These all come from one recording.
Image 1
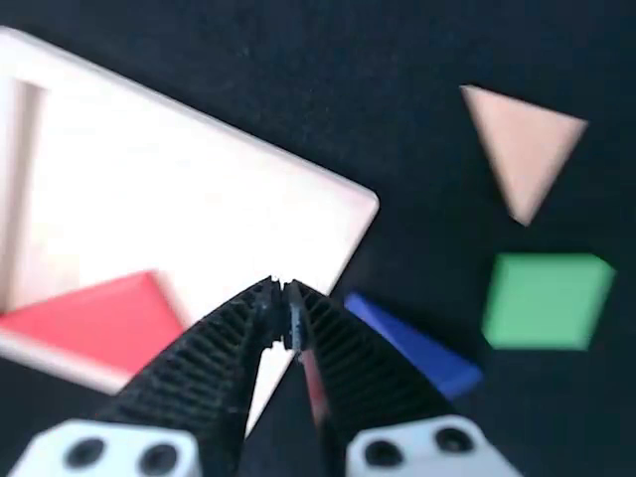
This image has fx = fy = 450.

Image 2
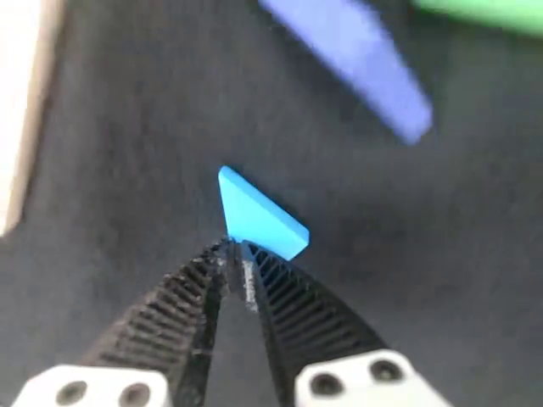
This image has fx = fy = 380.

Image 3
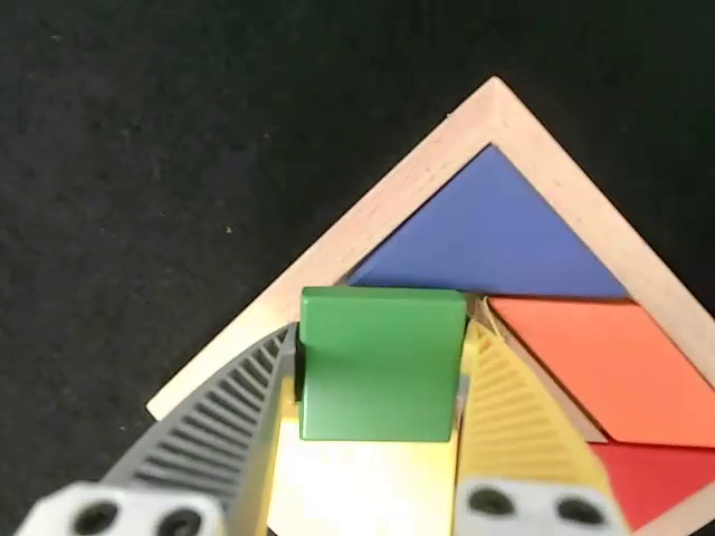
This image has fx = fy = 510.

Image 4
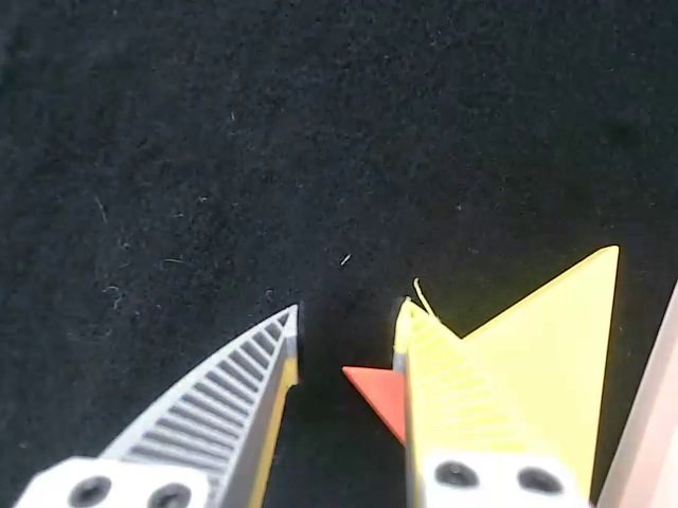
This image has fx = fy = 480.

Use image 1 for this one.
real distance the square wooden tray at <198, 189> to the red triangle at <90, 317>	3 in.
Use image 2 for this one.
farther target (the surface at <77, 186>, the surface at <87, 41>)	The surface at <77, 186>.
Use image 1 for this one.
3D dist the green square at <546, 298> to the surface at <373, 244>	3 in.
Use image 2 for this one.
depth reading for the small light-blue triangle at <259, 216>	5 in.
